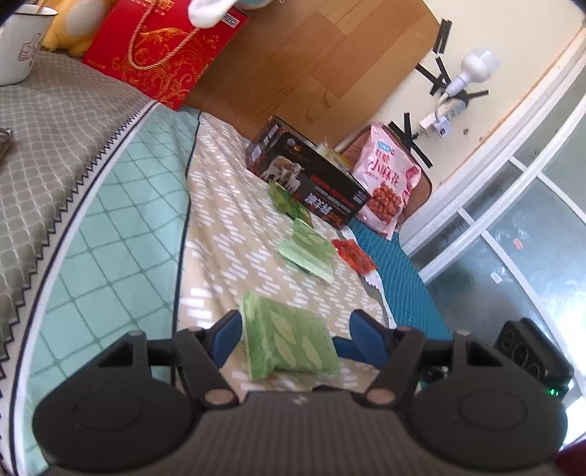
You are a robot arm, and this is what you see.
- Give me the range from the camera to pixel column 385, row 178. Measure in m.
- I'd say 0.604 meters.
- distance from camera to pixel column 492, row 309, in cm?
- Depth: 59.0 centimeters.
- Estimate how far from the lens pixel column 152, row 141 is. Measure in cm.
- I'd estimate 23.3 centimeters.
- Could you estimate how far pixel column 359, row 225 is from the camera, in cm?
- The camera is 58.8 centimeters from pixel column 359, row 225.
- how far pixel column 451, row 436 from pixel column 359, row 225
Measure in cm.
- Somewhere around 56.3 centimeters.
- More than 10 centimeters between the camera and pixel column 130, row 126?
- yes
